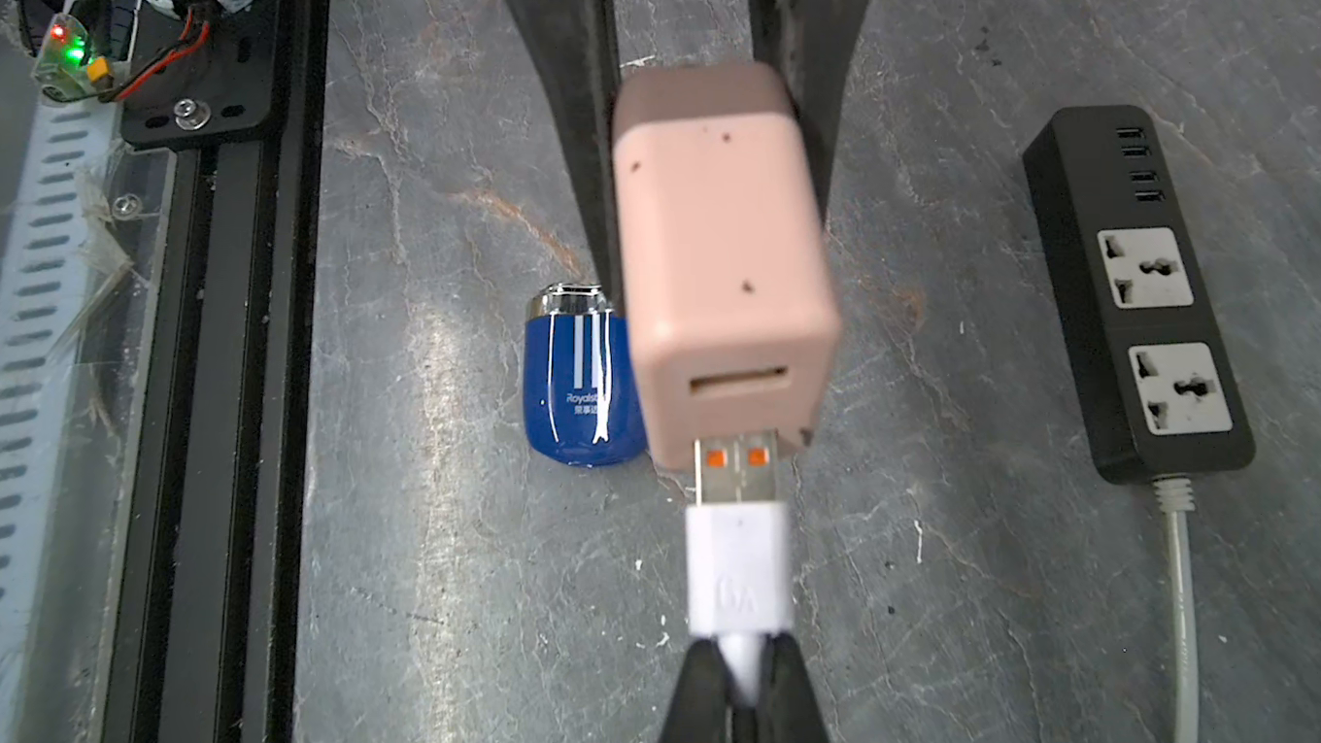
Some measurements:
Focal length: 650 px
greater camera distance (the black rail, the pink adapter) = the black rail
estimated depth of the USB plug = 9 cm
length of the pink adapter = 5 cm
the power strip distance from viewpoint = 28 cm
